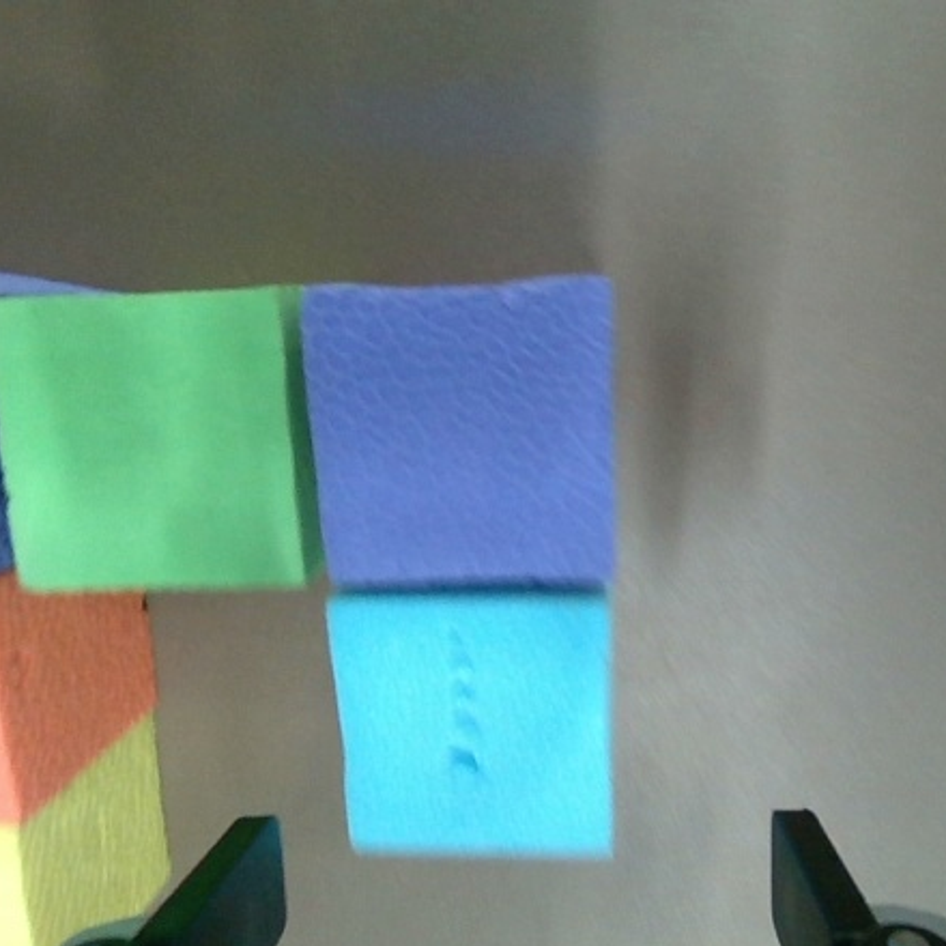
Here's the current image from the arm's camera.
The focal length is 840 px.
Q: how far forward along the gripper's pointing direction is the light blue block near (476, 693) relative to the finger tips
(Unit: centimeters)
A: 1.3 centimeters
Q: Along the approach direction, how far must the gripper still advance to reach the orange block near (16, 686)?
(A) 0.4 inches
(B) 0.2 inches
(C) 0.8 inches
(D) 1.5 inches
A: C
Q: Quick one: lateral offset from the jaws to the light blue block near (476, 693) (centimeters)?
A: 1.1 centimeters to the left
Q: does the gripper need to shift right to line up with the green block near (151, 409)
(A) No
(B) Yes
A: A
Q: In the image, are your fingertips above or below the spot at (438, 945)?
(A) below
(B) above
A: B
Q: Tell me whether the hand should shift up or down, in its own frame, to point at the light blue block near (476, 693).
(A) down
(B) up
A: B
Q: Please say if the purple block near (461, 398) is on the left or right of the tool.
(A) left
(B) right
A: A
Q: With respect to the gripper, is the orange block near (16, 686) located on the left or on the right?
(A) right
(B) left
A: B
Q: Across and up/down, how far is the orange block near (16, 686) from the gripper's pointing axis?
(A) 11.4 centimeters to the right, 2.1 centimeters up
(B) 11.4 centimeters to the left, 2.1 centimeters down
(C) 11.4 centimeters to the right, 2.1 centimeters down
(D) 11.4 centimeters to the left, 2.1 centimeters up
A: D
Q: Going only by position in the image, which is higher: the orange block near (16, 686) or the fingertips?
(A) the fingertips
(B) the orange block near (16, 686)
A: B
